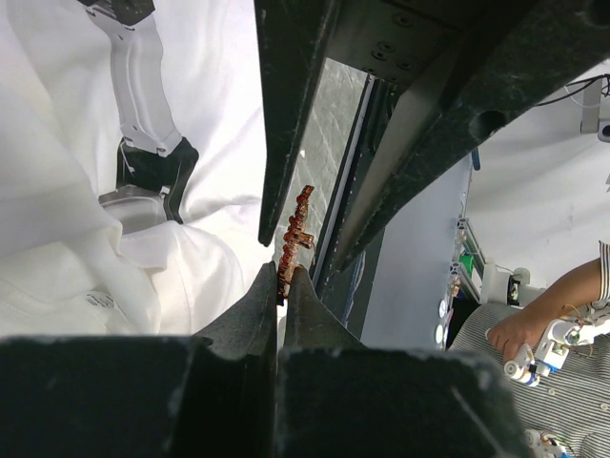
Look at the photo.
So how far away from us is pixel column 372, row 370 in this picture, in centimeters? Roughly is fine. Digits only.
3
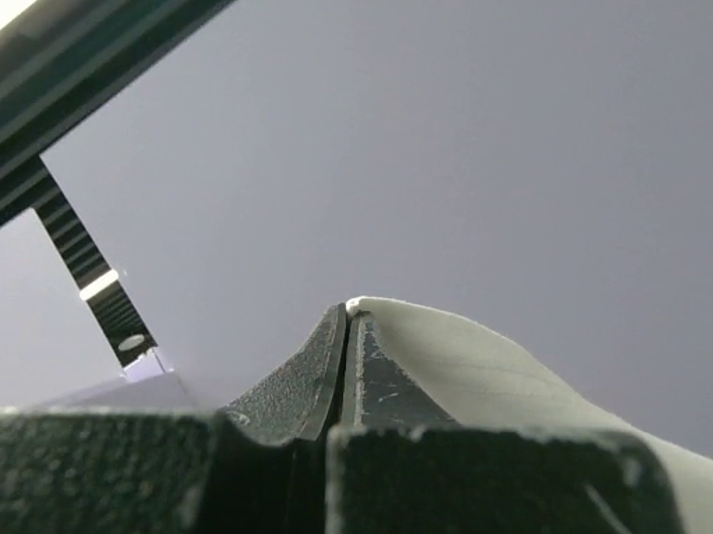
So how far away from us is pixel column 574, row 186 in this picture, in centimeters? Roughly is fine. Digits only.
53
